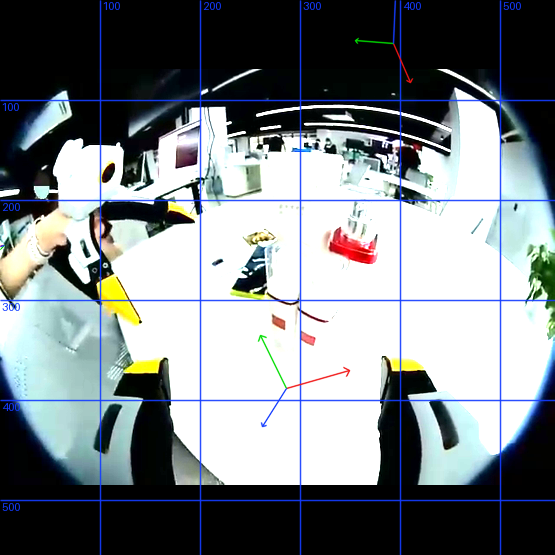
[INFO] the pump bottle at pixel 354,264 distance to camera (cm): 12
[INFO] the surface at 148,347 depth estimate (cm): 19
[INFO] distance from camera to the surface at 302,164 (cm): 12
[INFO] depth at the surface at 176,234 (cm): 48
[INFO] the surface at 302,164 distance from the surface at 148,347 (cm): 27
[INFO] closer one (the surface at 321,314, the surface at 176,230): surface at 321,314
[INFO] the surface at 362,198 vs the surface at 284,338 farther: surface at 284,338
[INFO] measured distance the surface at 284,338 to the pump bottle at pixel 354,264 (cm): 10
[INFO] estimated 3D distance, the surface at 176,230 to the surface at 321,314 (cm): 53
